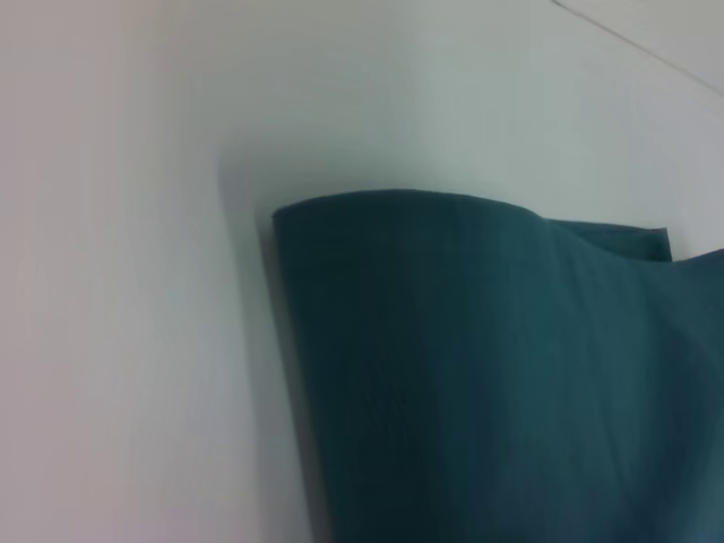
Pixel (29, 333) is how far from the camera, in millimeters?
164 mm.
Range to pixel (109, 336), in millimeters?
175 mm.
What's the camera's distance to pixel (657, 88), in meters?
0.433 m.
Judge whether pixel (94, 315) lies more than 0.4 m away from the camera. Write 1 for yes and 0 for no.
0
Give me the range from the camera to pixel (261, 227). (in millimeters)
214 mm.
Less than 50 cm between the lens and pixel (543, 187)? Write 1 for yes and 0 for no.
1
